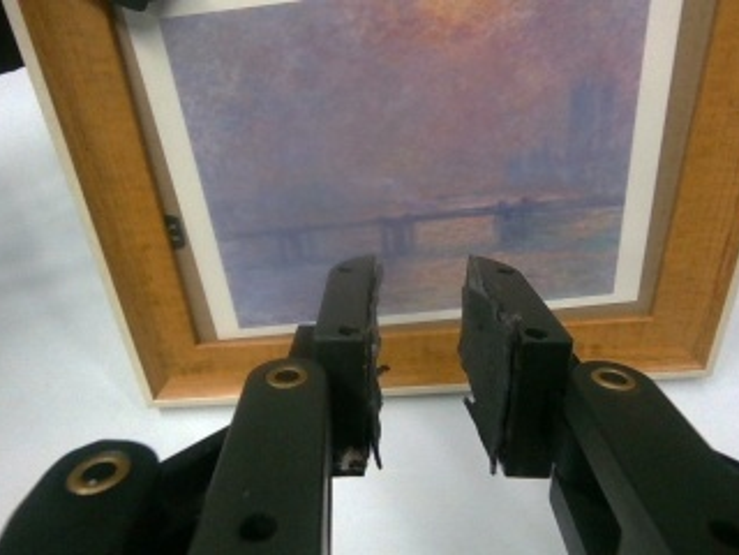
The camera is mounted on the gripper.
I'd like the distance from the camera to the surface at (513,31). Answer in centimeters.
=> Its depth is about 15.4cm.
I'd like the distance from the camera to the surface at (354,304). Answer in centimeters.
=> Its depth is about 8.9cm.
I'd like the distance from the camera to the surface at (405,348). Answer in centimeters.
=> Its depth is about 21.0cm.
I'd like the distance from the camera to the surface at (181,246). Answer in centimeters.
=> Its depth is about 19.3cm.
